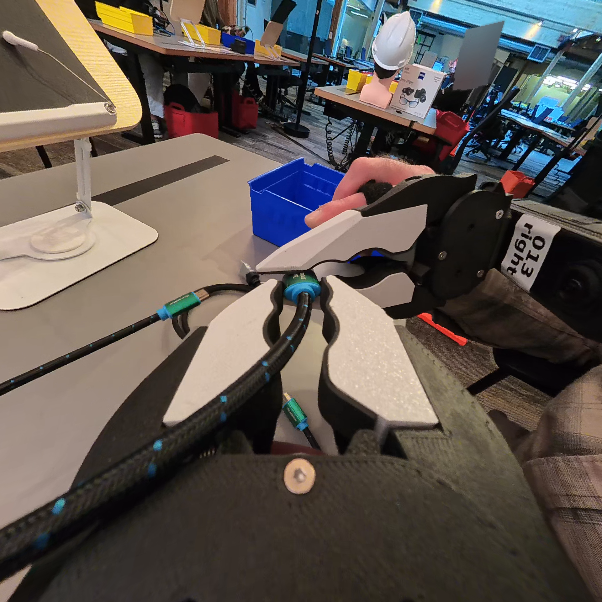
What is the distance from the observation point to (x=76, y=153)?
34.9 centimetres

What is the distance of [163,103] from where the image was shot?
7.539 ft

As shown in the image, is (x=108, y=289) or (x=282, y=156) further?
(x=282, y=156)

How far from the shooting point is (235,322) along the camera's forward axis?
95 mm

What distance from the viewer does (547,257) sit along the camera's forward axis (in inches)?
5.28

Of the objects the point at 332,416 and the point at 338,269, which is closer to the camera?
the point at 332,416

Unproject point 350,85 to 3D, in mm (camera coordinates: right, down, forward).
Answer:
(366, -1609, 1883)

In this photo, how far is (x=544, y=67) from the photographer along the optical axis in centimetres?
484.8

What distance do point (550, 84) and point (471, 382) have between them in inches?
279.44

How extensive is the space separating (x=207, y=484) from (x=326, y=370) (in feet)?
0.131

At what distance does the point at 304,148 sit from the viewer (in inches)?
128.16

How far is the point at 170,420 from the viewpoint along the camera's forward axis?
0.206 ft

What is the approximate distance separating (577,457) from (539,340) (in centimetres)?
14.6

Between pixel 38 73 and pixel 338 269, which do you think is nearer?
pixel 338 269

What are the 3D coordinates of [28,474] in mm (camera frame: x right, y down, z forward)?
(-224, 142, 207)

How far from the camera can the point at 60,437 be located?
227 mm

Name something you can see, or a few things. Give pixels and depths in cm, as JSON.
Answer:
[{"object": "blue collar", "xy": [293, 292], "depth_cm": 13.1}, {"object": "blue bin", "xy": [286, 202], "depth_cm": 41.0}, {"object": "white stand", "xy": [65, 241], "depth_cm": 37.2}, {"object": "grey table", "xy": [195, 202], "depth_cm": 54.1}]

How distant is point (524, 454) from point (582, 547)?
3.60 inches
